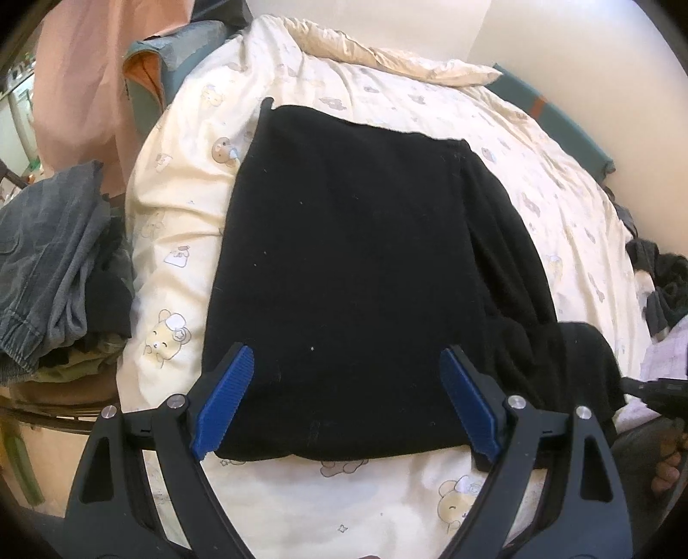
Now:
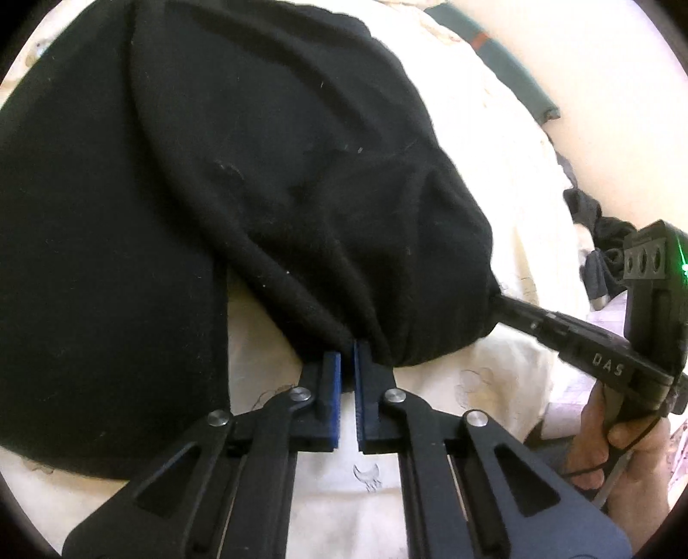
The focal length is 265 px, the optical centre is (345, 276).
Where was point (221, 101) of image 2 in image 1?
[444, 246]
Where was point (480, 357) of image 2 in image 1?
hidden
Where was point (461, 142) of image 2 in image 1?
[548, 237]
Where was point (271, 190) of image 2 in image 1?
[480, 299]
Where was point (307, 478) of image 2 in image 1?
hidden
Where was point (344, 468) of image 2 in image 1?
hidden
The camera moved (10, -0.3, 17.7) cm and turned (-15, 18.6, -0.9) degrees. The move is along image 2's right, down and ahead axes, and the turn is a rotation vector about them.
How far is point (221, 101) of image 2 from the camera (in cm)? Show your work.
In image 1: (444, 246)
Lens distortion: too large to triangulate
Depth by eye ≈ 13.0 cm
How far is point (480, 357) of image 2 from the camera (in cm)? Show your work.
In image 1: hidden, so can't triangulate
Depth by eye ≈ 18.6 cm
